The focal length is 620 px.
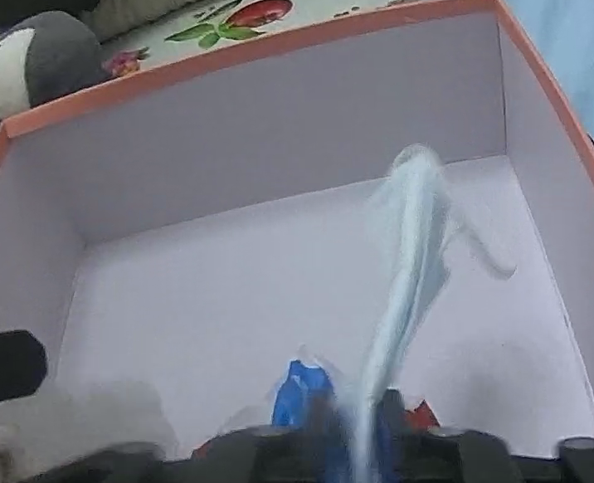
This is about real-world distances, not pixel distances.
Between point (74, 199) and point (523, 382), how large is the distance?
0.299 m

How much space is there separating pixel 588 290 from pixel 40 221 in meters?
0.321

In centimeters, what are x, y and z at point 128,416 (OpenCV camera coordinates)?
(-9.6, 9.7, 32.8)

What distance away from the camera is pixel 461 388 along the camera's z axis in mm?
286

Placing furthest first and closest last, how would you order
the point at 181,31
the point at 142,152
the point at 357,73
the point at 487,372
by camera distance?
the point at 181,31 → the point at 142,152 → the point at 357,73 → the point at 487,372

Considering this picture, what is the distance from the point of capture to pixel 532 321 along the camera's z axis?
0.295 m

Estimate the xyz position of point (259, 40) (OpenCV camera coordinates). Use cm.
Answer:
(-2.2, -10.9, 32.3)

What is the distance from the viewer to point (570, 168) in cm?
23.4

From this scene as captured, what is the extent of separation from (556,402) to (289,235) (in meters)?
0.190

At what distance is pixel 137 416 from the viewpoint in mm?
327

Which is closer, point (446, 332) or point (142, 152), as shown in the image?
point (446, 332)

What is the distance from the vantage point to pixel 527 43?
255 millimetres

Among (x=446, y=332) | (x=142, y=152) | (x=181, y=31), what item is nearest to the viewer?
(x=446, y=332)

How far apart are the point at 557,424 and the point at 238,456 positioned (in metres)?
0.210

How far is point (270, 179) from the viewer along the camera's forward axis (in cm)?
39.2

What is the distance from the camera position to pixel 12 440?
0.288m

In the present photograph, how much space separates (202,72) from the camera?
334 millimetres

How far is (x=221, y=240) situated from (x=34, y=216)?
12.3cm

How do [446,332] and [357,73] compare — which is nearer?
[446,332]

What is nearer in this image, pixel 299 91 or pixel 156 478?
pixel 156 478

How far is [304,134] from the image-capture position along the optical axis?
365mm

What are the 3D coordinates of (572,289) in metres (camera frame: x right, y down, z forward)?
(0.130, 0.022, 0.270)

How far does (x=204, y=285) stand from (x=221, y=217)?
0.054m
